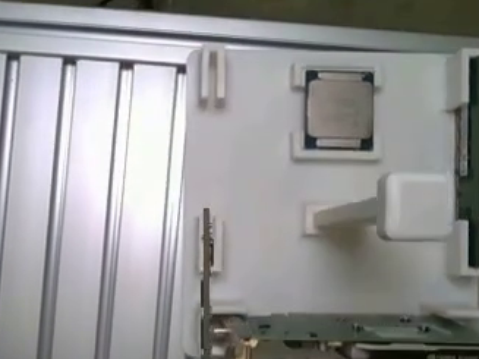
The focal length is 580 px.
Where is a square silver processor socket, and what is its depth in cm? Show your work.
Pixel: (339, 97)
Opposite edges: (339, 72), (339, 148)
Size in pixels = 148 - 72 = 76 px
True size ≈ 5.0 cm
Distance = focal length · true size / size in pixels = 580 · 5.0 / 76 = 38.2 cm
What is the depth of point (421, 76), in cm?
38.4
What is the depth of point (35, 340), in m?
0.39
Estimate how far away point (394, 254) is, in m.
0.38
